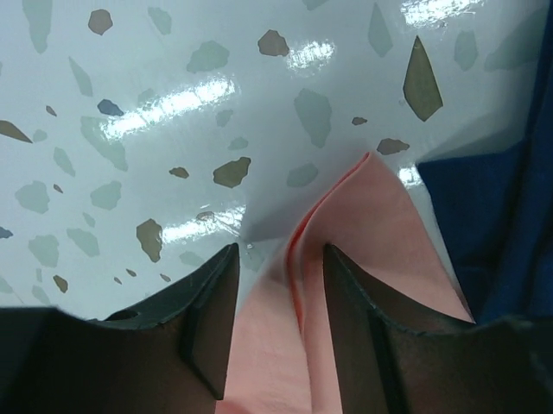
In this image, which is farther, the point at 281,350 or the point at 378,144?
the point at 281,350

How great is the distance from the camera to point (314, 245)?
149 mm

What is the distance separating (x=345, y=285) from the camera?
0.325ft

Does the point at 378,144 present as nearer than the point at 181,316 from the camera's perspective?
No

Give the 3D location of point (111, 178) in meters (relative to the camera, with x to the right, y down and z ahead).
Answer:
(-0.079, -0.015, 0.155)

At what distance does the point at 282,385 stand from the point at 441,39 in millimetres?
183

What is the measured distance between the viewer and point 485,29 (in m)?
0.105

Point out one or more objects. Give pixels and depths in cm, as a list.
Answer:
- navy cloth [510,224]: 11.3 cm

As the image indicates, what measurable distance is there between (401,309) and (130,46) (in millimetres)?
129

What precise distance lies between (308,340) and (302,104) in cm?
11.5

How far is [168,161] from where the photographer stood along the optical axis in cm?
14.6

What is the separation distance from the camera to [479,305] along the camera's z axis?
0.137 metres

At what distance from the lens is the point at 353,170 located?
13.3 centimetres

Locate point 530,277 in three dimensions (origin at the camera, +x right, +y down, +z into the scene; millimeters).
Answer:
(80, 21, 109)

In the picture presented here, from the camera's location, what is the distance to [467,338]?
0.039 metres

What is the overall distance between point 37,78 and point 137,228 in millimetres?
75

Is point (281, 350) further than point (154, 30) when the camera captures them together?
Yes

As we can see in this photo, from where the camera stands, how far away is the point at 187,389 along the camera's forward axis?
0.232 ft
